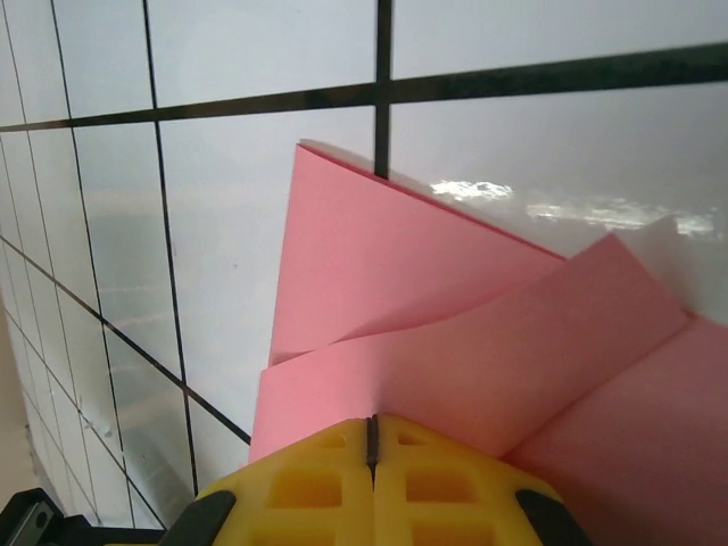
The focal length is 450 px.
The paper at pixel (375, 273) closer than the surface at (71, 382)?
yes

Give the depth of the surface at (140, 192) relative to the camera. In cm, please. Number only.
16.7

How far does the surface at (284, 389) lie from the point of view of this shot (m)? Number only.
0.118

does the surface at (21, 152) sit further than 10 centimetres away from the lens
yes

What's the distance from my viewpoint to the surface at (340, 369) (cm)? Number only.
9.8

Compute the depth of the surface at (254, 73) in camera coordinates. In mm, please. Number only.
105

